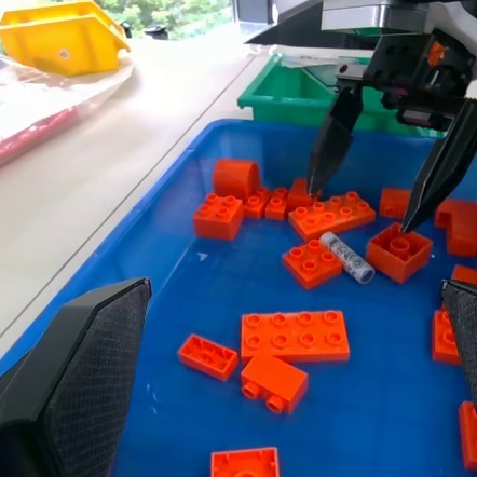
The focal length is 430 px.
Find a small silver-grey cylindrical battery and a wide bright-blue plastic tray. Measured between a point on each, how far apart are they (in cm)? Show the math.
Small silver-grey cylindrical battery: at (356, 264), depth ~ 27.9 cm
Wide bright-blue plastic tray: at (368, 445), depth ~ 20.4 cm
Offset in the image plane ~ 8.8 cm
Depth offset = 27.9 - 20.4 = 7.5 cm
Distance = sqrt(offset in the image plane**2 + depth offset**2) = sqrt(8.8**2 + 7.5**2) = 11.6 cm
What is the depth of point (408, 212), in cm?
23.8
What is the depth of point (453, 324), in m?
0.099
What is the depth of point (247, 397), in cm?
22.5
